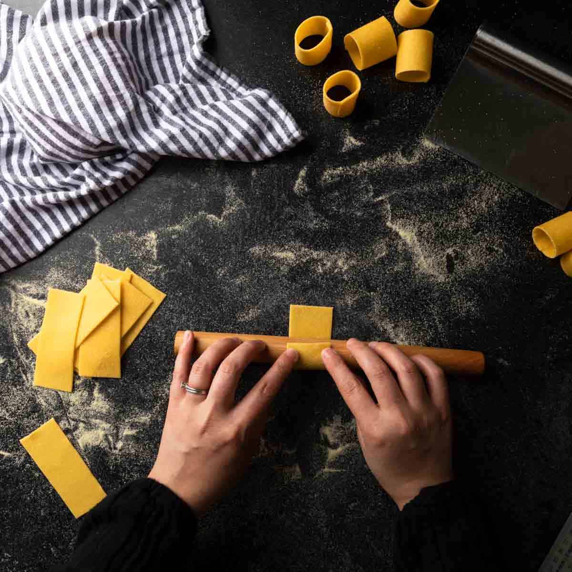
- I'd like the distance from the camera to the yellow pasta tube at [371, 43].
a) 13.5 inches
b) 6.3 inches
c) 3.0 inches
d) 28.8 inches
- d
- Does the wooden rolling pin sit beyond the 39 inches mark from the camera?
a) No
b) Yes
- a
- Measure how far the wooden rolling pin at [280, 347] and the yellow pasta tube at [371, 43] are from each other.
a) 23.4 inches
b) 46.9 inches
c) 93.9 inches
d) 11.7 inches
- d
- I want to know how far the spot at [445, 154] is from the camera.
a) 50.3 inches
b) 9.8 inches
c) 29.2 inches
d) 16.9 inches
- c
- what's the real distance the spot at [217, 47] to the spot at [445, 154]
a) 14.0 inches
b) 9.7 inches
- b
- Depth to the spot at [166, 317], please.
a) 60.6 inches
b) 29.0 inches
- b
